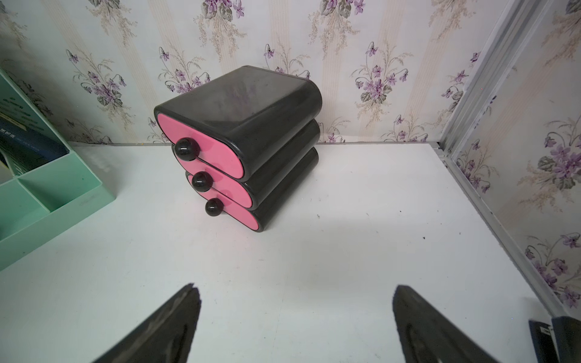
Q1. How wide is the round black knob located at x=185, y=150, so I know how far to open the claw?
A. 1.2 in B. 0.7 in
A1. A. 1.2 in

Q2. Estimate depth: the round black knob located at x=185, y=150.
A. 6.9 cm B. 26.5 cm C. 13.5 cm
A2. B. 26.5 cm

